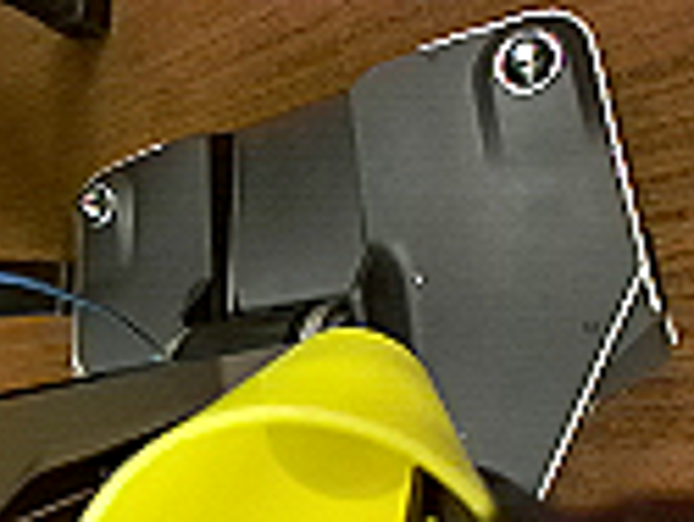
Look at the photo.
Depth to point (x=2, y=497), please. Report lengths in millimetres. 197 mm
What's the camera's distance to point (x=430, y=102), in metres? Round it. 0.47 m
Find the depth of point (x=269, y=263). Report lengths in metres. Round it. 0.58 m
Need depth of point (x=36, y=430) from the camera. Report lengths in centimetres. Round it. 22 cm
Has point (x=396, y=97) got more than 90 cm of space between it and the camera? No
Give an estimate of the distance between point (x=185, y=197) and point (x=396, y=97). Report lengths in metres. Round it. 0.28 m
